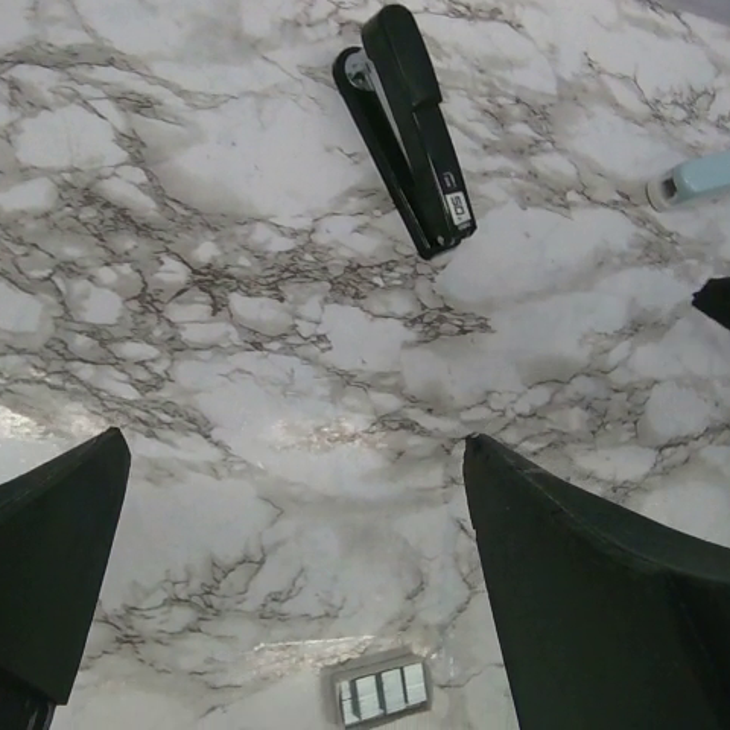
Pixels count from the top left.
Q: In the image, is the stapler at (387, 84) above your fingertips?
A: Yes.
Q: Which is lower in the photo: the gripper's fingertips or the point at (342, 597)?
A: The point at (342, 597).
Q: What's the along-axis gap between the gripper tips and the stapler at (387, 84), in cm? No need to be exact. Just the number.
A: 29
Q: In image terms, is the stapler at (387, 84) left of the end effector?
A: No.
